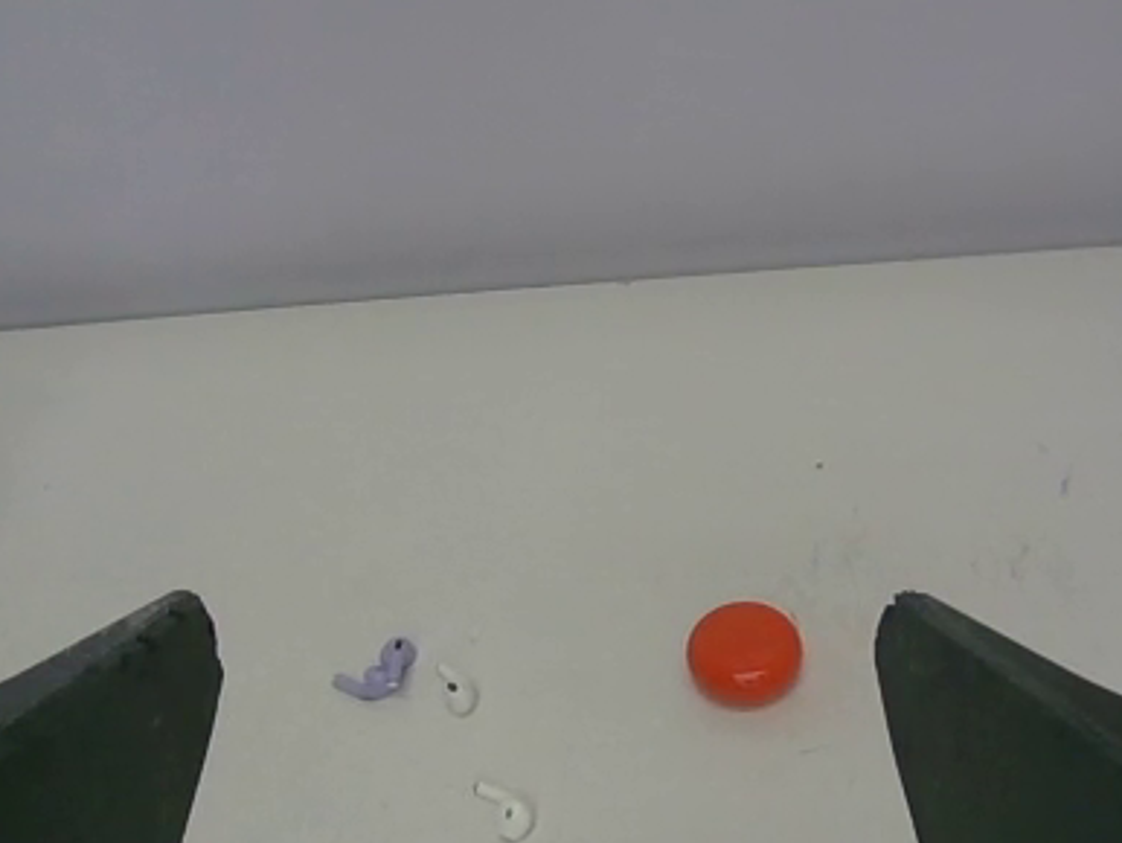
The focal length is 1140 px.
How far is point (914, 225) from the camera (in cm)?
69.6
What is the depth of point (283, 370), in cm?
73.2
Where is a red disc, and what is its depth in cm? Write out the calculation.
Position in the image: (745, 646)
Opposite edges: (687, 655), (800, 655)
Size in pixels = 800 - 687 = 113 px
Physical size ≈ 4.8 cm
Depth = focal length * physical size / size in pixels = 1140 * 4.8 / 113 = 48.4 cm
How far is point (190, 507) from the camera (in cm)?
64.9
